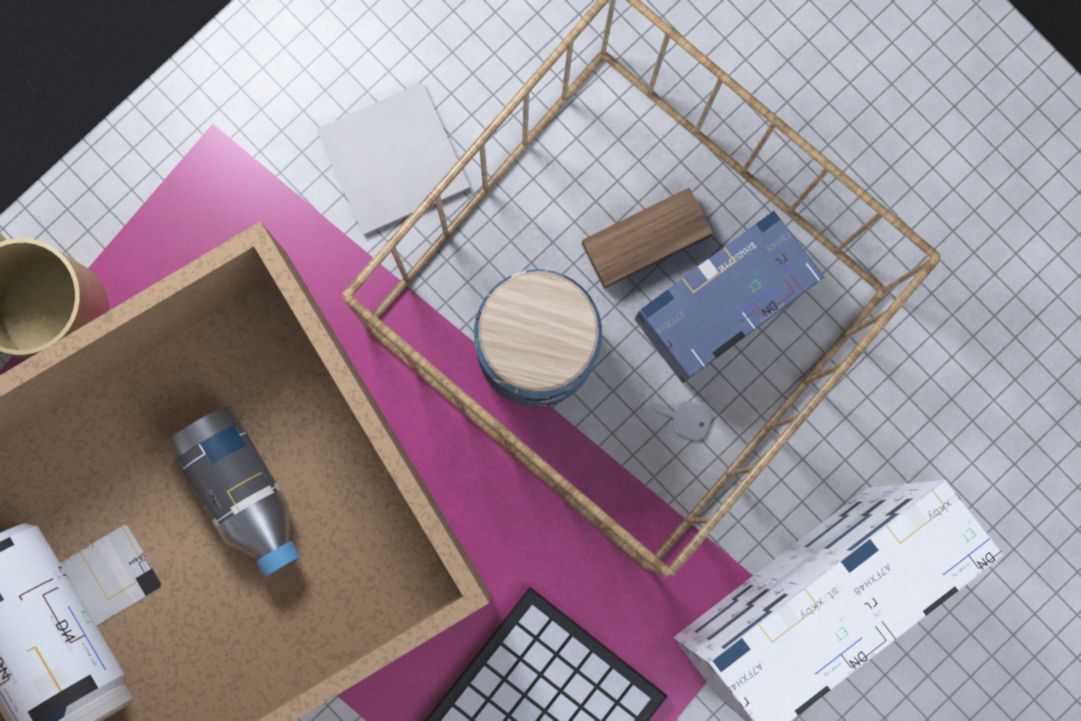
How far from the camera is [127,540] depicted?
1.62m

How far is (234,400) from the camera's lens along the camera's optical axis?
1.64 metres

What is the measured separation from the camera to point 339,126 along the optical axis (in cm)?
164.5

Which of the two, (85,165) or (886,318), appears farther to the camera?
(85,165)

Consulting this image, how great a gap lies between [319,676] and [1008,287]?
59.5 cm

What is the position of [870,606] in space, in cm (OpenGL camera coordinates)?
(20.1, -15.0, -133.4)

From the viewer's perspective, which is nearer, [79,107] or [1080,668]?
[1080,668]

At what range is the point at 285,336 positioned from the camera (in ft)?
5.38

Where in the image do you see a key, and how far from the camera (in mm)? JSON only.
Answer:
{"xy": [687, 419], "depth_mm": 1637}

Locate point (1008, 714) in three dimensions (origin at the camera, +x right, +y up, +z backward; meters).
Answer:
(0.349, -0.264, -1.628)

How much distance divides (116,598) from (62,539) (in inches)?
2.38

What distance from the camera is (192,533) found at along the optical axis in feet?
5.34

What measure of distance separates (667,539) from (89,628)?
426 millimetres

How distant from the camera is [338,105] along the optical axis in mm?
1656

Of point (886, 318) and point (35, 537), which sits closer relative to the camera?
point (886, 318)

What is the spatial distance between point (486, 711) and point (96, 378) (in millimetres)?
378

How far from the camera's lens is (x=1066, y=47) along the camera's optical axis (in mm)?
2278

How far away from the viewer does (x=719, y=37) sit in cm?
166.3

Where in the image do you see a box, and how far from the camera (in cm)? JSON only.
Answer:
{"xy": [838, 599], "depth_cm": 133.4}
